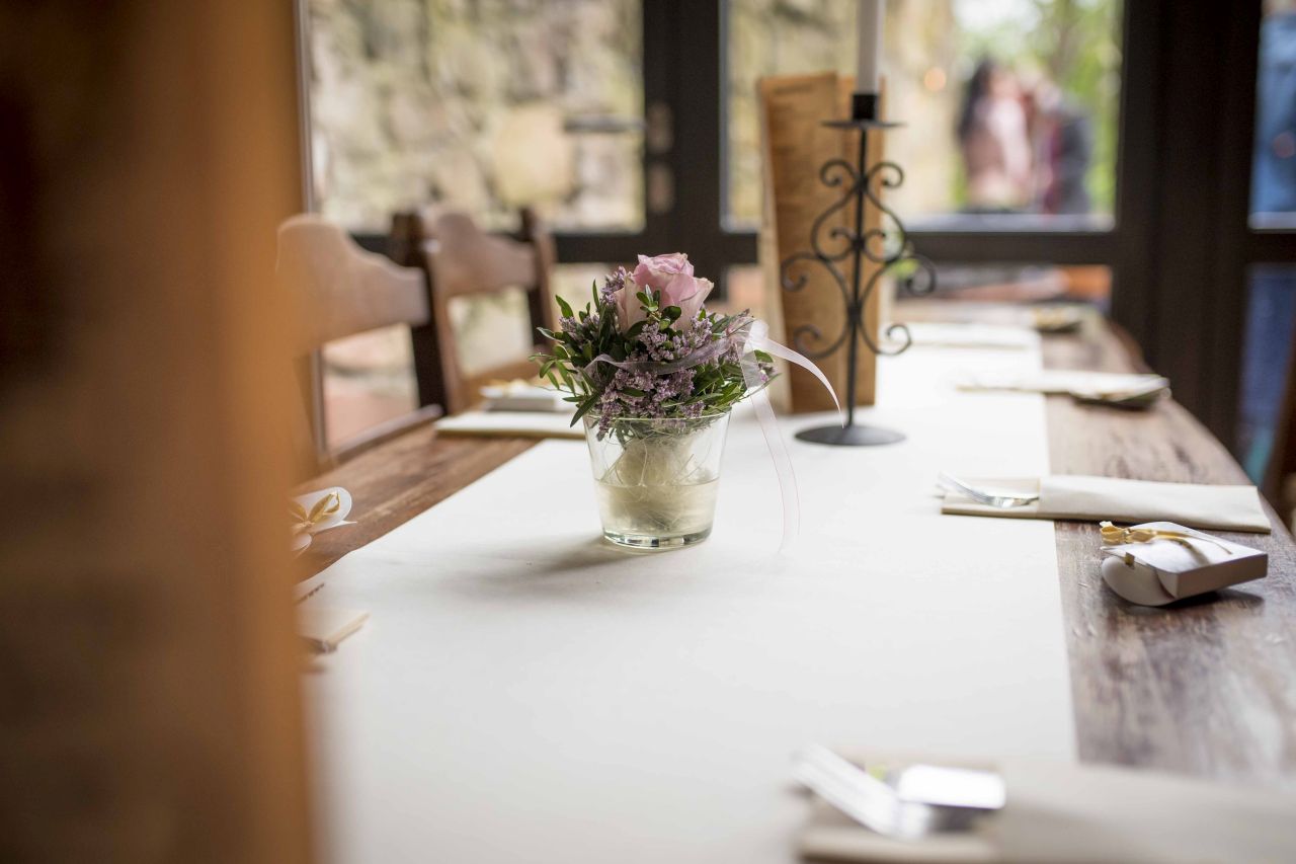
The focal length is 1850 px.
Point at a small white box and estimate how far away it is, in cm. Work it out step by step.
Location: (1179, 566)
Endpoints: (1103, 571), (1268, 559)
Span in pixels = √((1268 − 1103)² + (571 − 559)²) = 165 px
Physical span ≈ 10.4 cm
Distance = focal length × physical span ÷ span in pixels = 1850 × 10.4 ÷ 165 = 116.6 cm
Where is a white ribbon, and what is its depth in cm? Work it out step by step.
Location: (758, 401)
Endpoints: (702, 349), (800, 528)
Span in pixels = √((800 − 702)² + (528 − 349)²) = 204 px
Physical span ≈ 14.0 cm
Distance = focal length × physical span ÷ span in pixels = 1850 × 14.0 ÷ 204 = 127.0 cm
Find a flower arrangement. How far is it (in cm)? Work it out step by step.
Location: (652, 349)
Endpoints: (536, 357), (772, 360)
Span in pixels = √((772 − 536)² + (360 − 357)²) = 236 px
Physical span ≈ 15.6 cm
Distance = focal length × physical span ÷ span in pixels = 1850 × 15.6 ÷ 236 = 122.3 cm
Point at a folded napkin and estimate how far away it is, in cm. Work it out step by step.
Location: (1123, 501)
Endpoints: (947, 493), (1263, 508)
Span in pixels = √((1263 − 947)² + (508 − 493)²) = 316 px
Physical span ≈ 23.4 cm
Distance = focal length × physical span ÷ span in pixels = 1850 × 23.4 ÷ 316 = 137.0 cm
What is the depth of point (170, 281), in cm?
71.2
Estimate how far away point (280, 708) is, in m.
0.733
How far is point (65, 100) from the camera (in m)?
0.695
